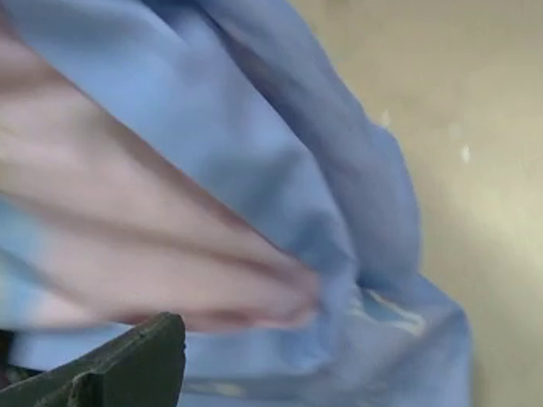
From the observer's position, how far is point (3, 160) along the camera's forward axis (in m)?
0.197

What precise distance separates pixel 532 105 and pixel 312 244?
0.232 meters

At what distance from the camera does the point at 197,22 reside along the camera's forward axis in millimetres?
193

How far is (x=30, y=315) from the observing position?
0.207m

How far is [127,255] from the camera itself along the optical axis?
20.5 cm

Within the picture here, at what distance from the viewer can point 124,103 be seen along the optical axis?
7.29 inches

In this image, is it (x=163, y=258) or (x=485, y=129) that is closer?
(x=163, y=258)

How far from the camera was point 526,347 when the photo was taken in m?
0.303

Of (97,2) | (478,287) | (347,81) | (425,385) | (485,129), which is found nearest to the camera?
(97,2)

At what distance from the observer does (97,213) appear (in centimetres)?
20.1

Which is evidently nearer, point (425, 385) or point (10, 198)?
point (10, 198)

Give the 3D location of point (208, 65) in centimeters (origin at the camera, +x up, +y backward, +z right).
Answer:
(4.0, -19.1, -1.8)

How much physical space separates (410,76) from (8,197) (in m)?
0.305

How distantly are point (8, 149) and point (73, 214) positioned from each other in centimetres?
2.5

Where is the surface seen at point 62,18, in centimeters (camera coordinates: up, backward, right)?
(4.9, -18.3, -5.5)

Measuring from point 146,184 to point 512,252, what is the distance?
21.9cm

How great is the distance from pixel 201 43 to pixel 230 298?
8.0cm

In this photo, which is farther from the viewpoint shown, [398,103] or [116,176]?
[398,103]

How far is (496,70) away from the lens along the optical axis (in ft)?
1.317

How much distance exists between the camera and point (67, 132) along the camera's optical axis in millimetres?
198

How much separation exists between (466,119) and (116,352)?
32.6 cm

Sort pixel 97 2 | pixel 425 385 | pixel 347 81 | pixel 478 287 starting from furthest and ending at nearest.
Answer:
pixel 347 81 > pixel 478 287 > pixel 425 385 > pixel 97 2

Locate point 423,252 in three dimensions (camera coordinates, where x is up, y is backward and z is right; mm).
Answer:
(-29, -362, 90)
